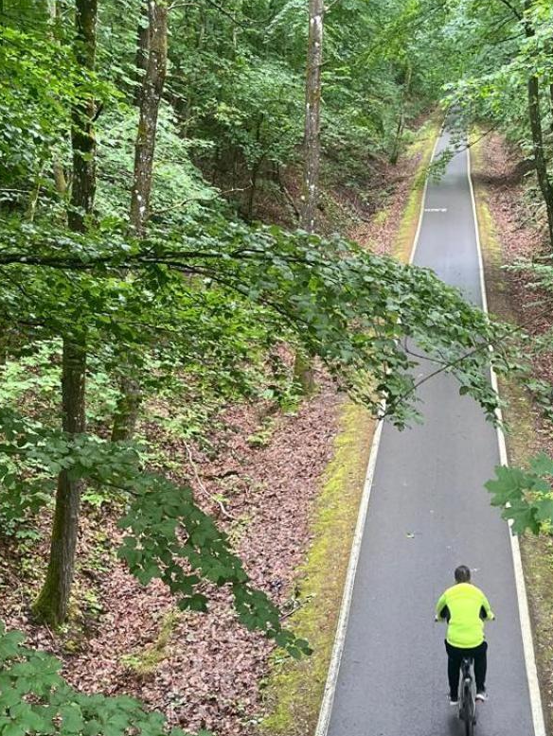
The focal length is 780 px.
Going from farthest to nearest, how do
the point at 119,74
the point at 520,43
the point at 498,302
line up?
the point at 498,302 → the point at 520,43 → the point at 119,74

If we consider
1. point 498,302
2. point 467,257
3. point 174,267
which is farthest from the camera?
point 467,257

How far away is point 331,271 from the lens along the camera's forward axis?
14.9 feet

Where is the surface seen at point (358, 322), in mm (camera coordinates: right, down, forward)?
(572, -315, 5306)

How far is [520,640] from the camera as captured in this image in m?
9.82

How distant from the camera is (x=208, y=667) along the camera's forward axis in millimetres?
10038

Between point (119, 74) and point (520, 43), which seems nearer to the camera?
point (119, 74)

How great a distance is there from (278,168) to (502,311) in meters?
9.97

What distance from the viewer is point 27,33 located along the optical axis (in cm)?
609

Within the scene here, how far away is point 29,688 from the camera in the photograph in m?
3.40

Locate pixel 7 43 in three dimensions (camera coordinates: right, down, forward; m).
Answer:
(-1.79, -2.20, 5.61)

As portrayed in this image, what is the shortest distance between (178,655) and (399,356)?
694cm

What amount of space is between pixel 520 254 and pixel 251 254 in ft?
73.9

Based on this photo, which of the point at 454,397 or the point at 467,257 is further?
the point at 467,257

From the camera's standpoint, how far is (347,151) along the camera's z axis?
3485 centimetres

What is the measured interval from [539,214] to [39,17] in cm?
2149

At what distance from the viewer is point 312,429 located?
17.1 meters

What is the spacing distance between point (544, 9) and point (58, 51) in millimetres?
7978

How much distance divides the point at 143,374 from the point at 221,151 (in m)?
19.1

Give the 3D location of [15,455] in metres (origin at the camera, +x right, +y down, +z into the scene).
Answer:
(-1.58, 0.54, 5.16)

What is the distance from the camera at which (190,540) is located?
5.00 m

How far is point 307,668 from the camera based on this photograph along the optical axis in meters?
9.83

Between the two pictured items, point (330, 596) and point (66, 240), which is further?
point (330, 596)
